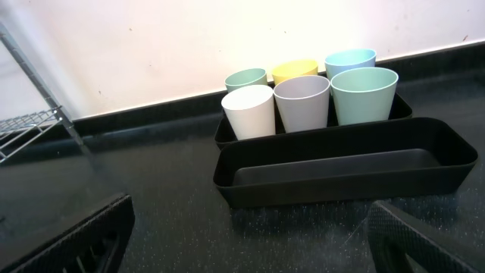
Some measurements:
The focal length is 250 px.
Measure the width of the white cup at (241, 98) from the image.
[a] 6.7 centimeters
[b] 3.9 centimeters
[a] 6.7 centimeters

When you look at this picture and think about how far things are from the camera, which would you say is nearer, the black tray at (405, 158) or the white cup at (241, 98)?
[a] the black tray
[b] the white cup
[a] the black tray

Camera distance of the yellow cup at (298, 67)?
[a] 46.9 centimeters
[b] 24.9 centimeters
[a] 46.9 centimeters

